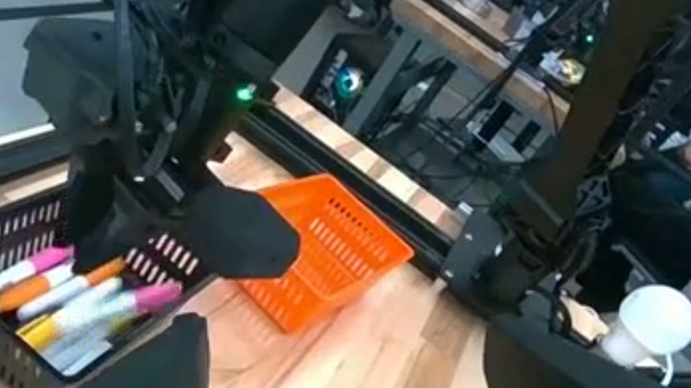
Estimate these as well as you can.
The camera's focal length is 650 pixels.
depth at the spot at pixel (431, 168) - 275.4 cm
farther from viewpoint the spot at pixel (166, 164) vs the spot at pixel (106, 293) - the spot at pixel (106, 293)
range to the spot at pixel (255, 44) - 29.7 cm
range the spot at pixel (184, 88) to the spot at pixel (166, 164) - 3.8 cm
